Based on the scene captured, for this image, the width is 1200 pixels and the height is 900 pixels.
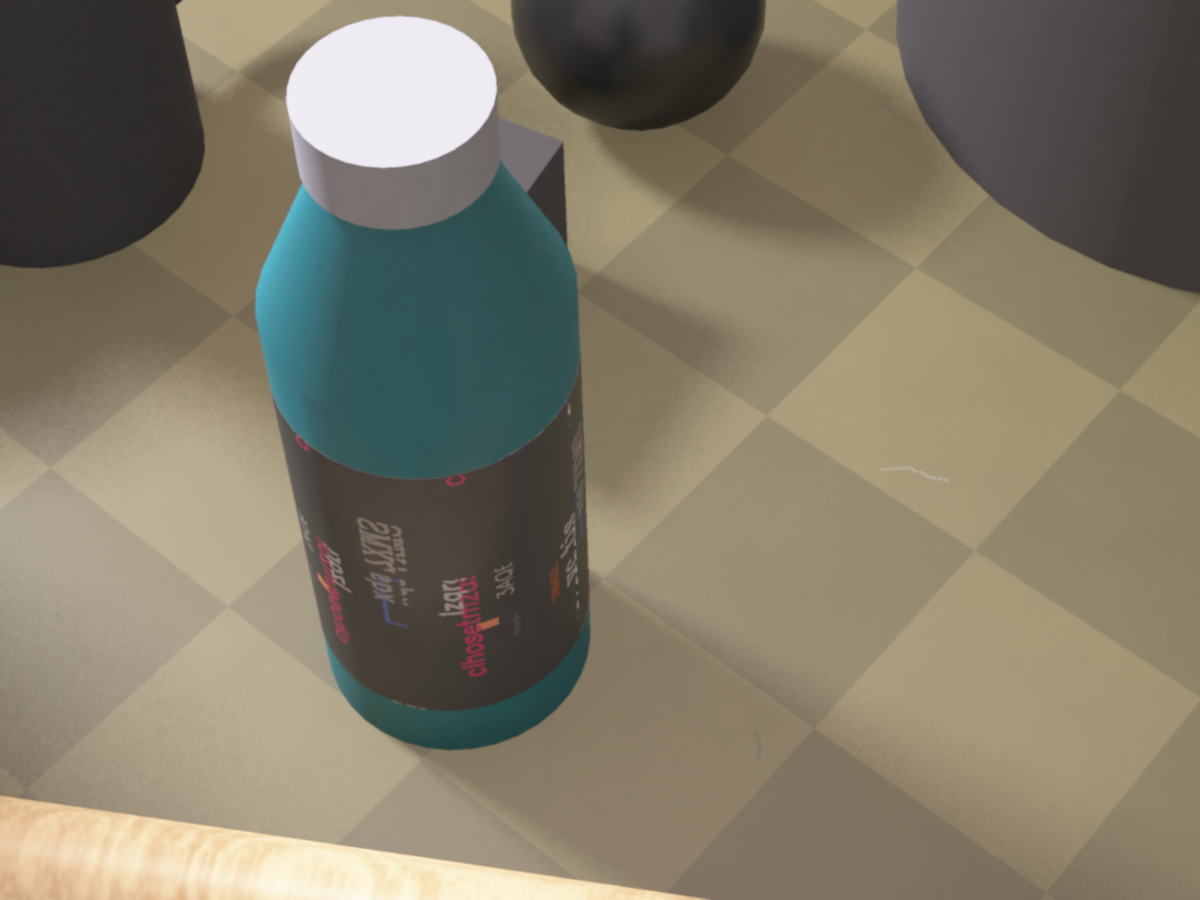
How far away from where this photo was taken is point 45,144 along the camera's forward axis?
1.569ft

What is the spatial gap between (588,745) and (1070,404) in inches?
5.02

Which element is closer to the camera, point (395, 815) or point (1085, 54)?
point (395, 815)

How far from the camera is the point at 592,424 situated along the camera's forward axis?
0.48 metres

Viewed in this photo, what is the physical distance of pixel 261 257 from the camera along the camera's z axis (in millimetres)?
509

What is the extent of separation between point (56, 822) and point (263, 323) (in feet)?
0.34

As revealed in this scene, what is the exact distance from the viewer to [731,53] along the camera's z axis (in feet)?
1.64

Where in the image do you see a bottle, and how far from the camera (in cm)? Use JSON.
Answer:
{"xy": [428, 392], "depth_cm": 35.0}

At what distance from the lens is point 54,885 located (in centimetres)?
39.5

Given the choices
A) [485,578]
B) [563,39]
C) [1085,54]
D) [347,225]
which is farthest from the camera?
[563,39]

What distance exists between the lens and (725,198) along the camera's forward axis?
0.52 m

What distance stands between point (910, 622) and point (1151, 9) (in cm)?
12.6

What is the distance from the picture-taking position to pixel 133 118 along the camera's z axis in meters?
0.49

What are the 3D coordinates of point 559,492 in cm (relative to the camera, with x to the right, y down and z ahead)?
(-0.7, 0.7, 38.8)

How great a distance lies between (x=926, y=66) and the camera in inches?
20.41

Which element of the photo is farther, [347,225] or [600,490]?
[600,490]

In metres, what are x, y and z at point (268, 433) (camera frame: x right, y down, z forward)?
(-0.069, -0.003, 0.480)

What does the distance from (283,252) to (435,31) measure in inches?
1.67
